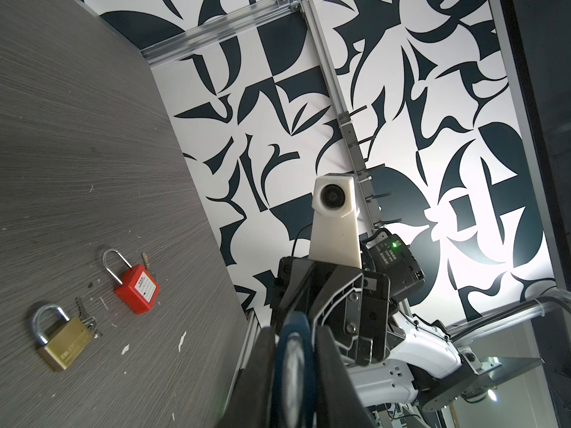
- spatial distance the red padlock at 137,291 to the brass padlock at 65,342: 3 inches.
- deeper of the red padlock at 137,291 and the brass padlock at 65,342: The red padlock.
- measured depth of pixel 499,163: 27 inches.
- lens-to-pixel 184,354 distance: 15 inches.
